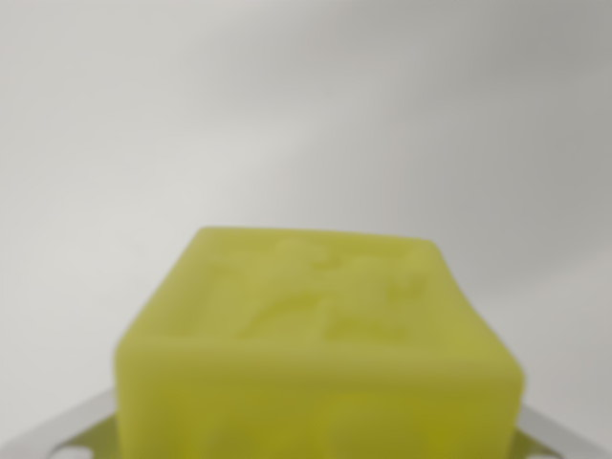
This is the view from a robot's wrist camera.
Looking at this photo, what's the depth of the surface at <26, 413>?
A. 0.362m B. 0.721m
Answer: A. 0.362m
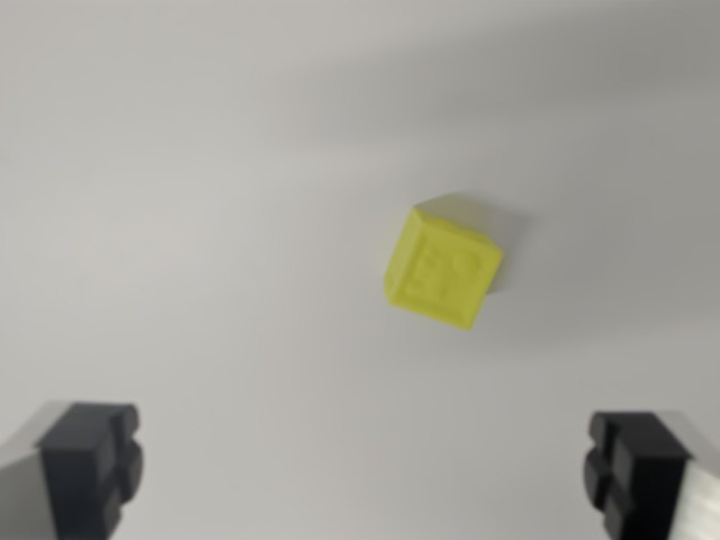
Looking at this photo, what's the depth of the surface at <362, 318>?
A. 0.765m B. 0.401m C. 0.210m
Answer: B. 0.401m
